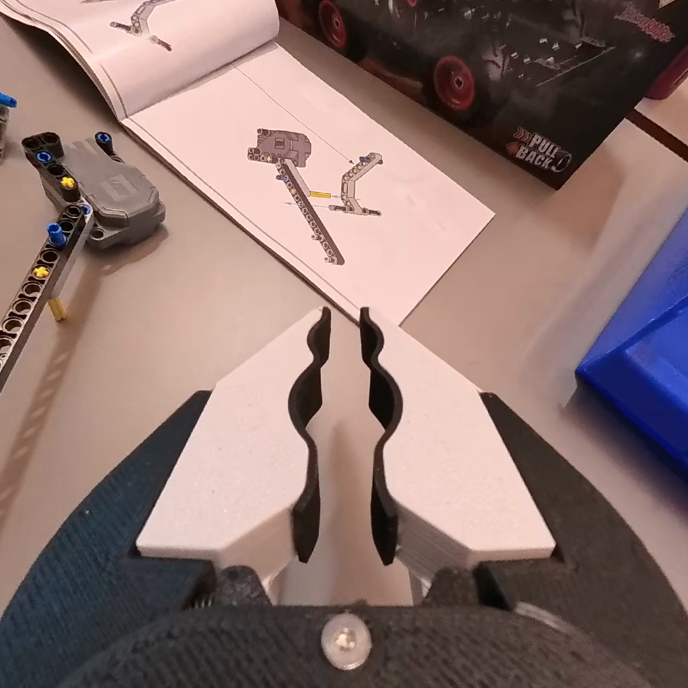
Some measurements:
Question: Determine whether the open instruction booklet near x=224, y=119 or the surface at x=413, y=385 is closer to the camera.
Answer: The surface at x=413, y=385 is nearer the lens.

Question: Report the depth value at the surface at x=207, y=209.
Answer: It's about 23.6 cm away.

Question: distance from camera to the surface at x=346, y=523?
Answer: Maybe 18.6 cm.

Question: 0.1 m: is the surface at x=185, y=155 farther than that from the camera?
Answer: yes

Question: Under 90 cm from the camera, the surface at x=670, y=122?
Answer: yes

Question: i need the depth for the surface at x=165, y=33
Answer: Somewhere near 24.1 cm.

